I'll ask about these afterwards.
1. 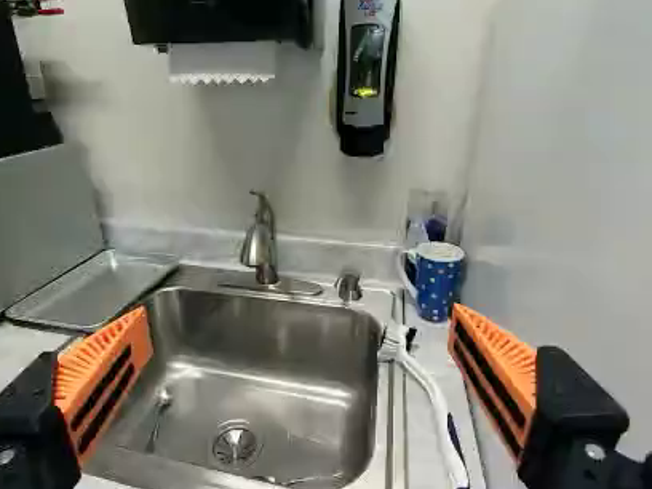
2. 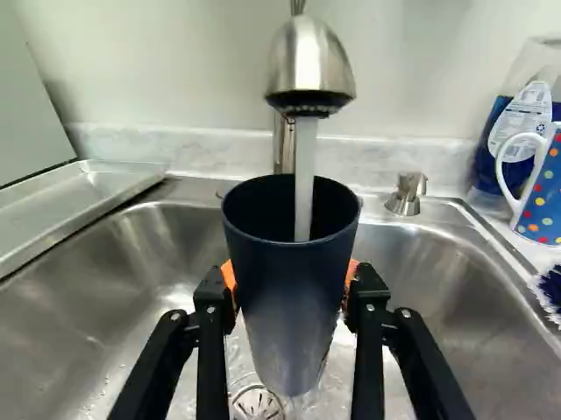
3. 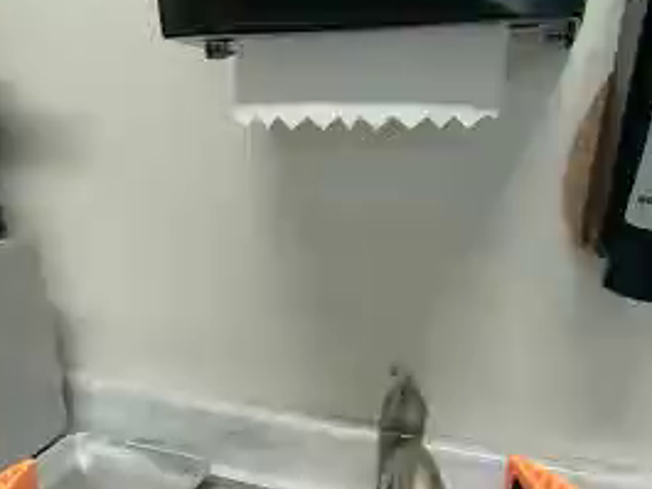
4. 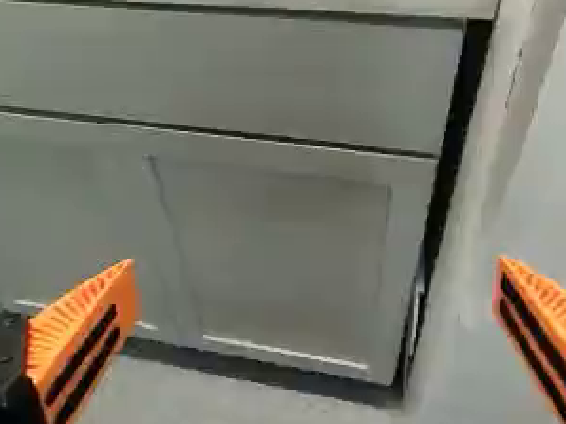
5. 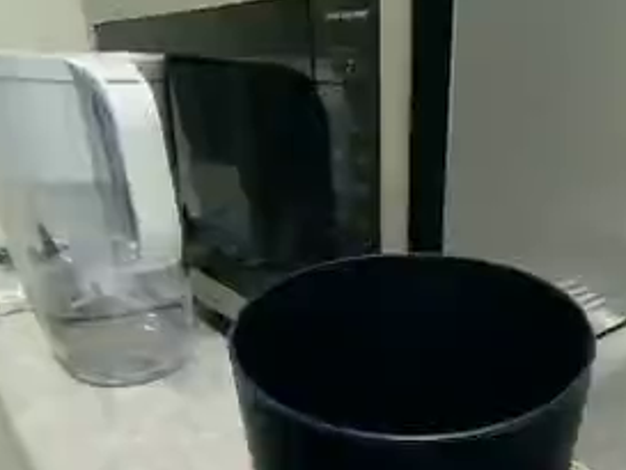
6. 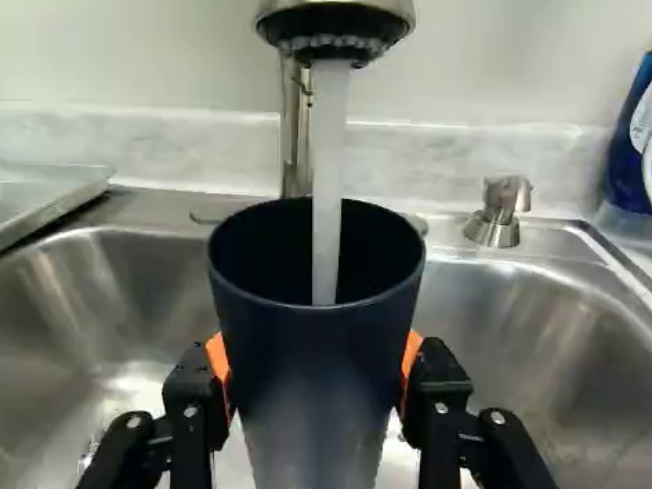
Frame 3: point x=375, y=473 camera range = 70.3 centimetres
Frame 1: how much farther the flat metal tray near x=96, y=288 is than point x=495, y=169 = 28.7 centimetres
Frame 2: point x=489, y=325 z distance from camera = 22.8 centimetres
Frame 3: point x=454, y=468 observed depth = 67.7 centimetres
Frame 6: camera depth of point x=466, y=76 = 37.9 centimetres
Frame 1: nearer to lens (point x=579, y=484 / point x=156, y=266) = Point x=579, y=484
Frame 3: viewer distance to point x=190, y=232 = 74.3 centimetres
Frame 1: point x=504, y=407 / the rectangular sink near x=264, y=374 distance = 82.5 centimetres
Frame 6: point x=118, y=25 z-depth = 39.4 centimetres
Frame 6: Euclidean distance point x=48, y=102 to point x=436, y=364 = 57.3 centimetres
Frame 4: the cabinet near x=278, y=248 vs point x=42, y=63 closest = Point x=42, y=63
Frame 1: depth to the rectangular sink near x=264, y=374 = 89.9 centimetres
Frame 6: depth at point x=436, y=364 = 13.1 centimetres
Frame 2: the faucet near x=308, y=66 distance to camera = 10.1 centimetres
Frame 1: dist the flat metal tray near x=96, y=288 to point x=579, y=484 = 98.2 centimetres
